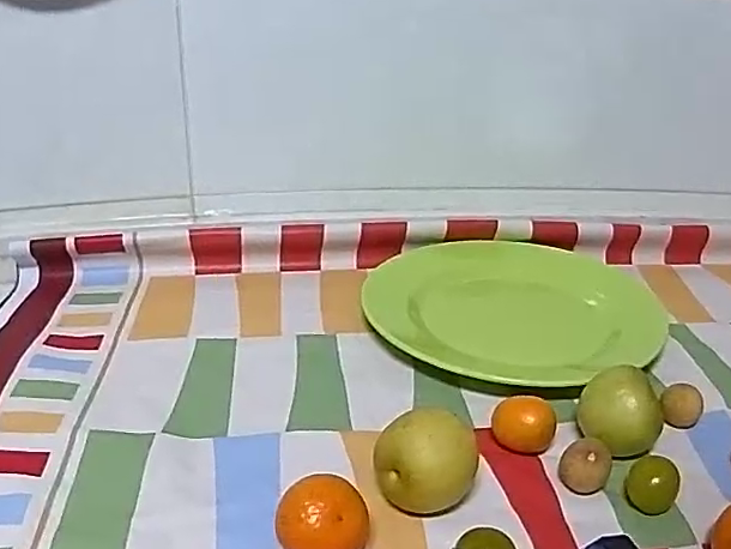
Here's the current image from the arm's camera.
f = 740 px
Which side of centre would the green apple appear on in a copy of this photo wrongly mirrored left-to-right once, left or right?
left
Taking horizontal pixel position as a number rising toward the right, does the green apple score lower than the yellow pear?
no
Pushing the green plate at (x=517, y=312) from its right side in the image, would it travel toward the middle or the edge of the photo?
the middle
